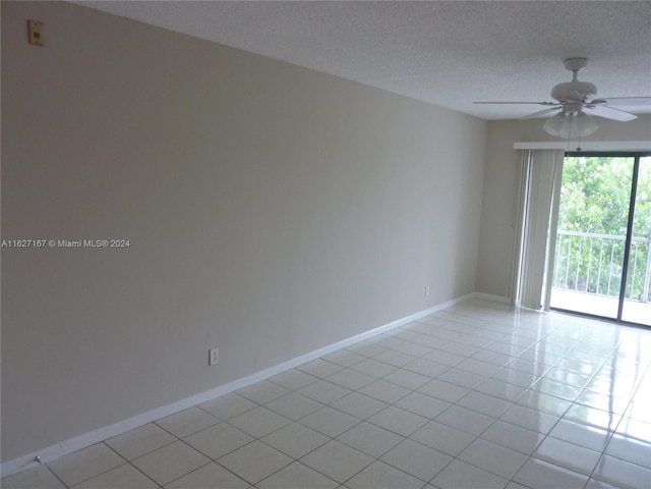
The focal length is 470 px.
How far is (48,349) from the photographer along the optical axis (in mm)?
2439

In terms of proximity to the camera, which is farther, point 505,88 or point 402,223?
point 402,223

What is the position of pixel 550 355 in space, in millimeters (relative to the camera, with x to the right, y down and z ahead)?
(2095, 1026, 4355)

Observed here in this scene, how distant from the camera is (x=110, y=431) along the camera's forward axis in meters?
2.73

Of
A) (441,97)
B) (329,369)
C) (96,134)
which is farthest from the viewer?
(441,97)

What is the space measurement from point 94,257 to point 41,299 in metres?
0.33

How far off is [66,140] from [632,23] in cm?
289

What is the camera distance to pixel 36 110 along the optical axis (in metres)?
2.28

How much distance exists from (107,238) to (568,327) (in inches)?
189

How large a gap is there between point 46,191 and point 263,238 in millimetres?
1475

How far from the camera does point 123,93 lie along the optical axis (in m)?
2.59

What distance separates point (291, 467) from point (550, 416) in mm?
1853

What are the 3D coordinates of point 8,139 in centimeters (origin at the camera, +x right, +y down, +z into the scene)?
(-149, -49, 220)

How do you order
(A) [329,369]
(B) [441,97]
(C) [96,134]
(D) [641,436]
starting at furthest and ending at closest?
(B) [441,97] > (A) [329,369] > (D) [641,436] > (C) [96,134]

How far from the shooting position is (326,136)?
3.85 metres

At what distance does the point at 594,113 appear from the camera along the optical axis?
329 centimetres

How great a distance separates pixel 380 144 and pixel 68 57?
9.04 ft

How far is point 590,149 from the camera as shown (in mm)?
5297

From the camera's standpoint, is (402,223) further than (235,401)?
Yes

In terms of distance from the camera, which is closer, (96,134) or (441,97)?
(96,134)

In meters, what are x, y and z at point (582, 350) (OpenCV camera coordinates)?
(2.47, 1.02, 4.50)

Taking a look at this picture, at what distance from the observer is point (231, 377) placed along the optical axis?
3387mm

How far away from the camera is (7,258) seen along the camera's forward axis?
7.41ft
